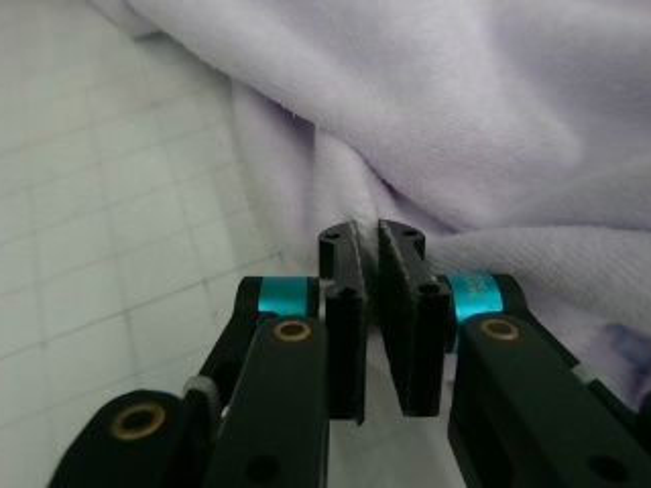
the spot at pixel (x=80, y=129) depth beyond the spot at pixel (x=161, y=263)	2.8 cm.
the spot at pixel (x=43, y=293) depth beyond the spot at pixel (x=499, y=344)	6.4 cm.
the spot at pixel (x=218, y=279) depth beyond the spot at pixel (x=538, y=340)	6.2 cm.
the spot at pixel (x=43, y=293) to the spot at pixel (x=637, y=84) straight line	18.1 cm.
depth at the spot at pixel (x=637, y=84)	12.2 cm.
